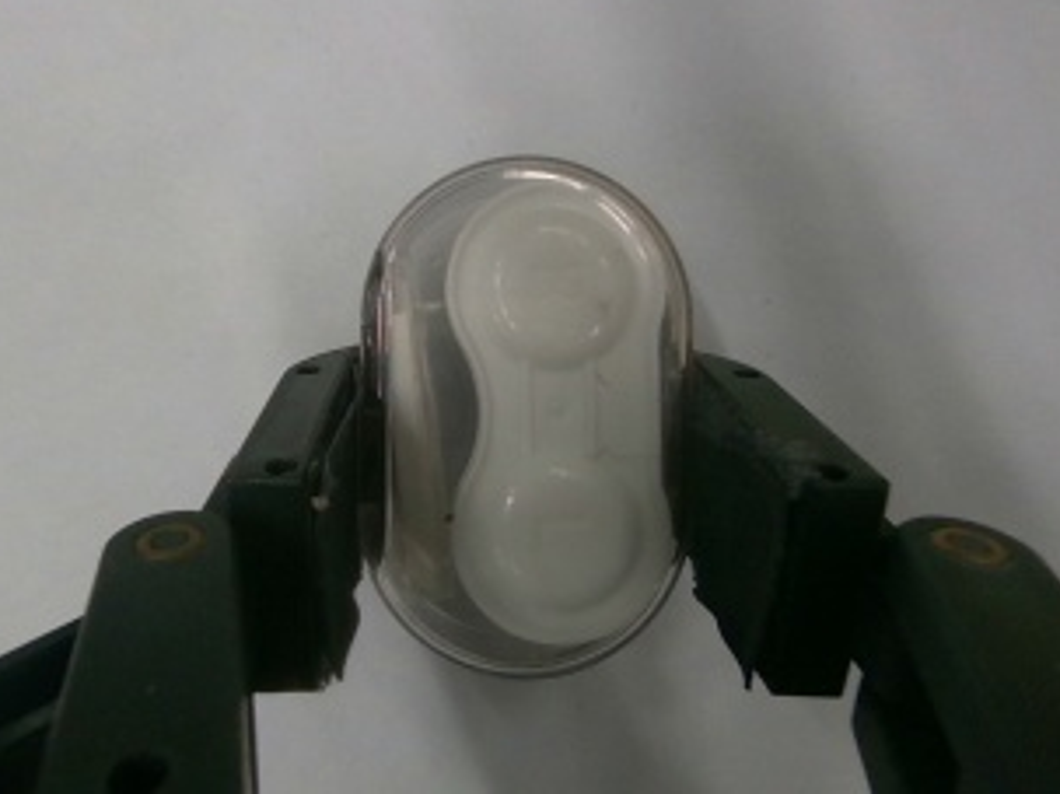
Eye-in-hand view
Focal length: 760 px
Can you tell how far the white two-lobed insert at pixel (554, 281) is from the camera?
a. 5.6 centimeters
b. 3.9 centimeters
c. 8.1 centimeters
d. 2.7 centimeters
c. 8.1 centimeters
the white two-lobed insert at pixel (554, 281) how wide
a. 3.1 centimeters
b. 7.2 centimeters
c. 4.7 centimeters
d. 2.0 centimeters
d. 2.0 centimeters
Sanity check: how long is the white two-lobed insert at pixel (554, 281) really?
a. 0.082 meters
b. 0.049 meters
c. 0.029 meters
b. 0.049 meters
